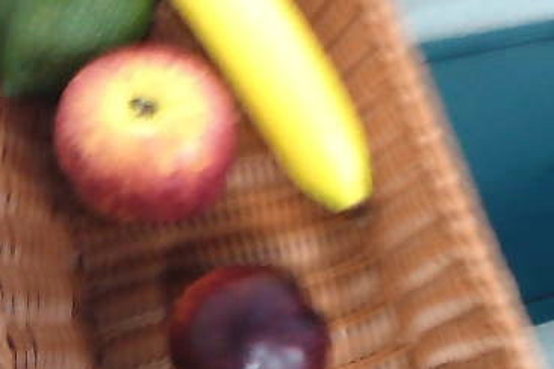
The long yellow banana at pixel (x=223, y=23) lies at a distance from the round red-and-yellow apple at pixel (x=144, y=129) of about 6.5 centimetres.
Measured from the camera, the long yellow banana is 28.7 centimetres away.
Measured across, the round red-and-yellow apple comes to 6.6 centimetres.
